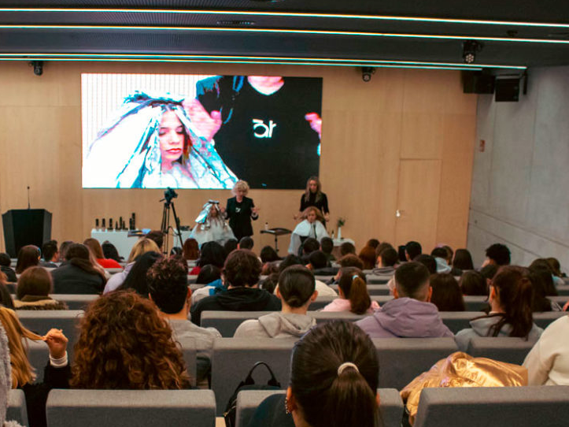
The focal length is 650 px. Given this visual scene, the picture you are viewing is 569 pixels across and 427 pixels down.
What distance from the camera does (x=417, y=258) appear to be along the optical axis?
20.4 ft

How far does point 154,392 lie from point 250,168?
28.1 feet

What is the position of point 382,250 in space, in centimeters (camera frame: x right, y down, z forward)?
(100, 38, 679)

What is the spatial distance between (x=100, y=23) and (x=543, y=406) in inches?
200

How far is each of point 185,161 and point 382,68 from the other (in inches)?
146

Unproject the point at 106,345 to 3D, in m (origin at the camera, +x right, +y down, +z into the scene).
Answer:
(-0.68, 0.50, 2.40)

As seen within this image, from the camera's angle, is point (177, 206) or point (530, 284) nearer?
point (530, 284)

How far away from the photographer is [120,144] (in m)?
10.4

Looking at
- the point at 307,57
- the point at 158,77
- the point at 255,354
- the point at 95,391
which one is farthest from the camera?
the point at 158,77

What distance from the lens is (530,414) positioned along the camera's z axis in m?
2.60

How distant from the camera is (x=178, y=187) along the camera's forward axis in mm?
10709

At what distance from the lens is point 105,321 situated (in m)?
2.38

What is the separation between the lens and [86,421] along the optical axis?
2.29 metres

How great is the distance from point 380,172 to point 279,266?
575 cm

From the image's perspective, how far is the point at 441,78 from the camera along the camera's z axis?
37.2 feet

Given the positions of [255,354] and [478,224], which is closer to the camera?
[255,354]

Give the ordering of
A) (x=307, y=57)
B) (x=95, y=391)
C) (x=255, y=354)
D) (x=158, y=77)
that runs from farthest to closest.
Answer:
(x=158, y=77) → (x=307, y=57) → (x=255, y=354) → (x=95, y=391)

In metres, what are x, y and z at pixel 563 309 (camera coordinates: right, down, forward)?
(2.14, 0.74, 5.21)

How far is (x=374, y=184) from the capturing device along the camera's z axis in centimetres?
1142

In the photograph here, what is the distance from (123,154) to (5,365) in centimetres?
957

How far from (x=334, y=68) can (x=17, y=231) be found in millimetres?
5787

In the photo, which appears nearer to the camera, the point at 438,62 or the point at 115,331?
the point at 115,331

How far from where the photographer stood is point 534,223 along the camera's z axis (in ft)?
31.1
